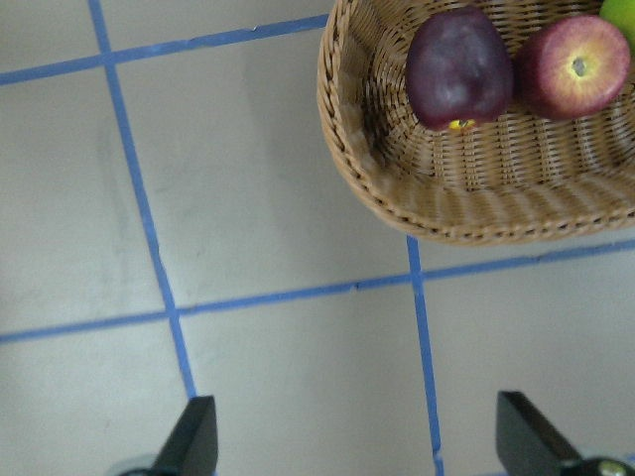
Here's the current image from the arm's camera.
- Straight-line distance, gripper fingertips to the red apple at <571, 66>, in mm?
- Roughly 294 mm.
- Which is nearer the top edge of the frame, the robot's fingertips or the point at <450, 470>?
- The robot's fingertips.
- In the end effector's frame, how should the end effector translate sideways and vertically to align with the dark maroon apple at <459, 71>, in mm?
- Right by 85 mm and up by 154 mm.
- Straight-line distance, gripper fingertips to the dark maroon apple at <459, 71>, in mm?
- Roughly 250 mm.
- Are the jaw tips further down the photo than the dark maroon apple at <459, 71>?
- Yes.
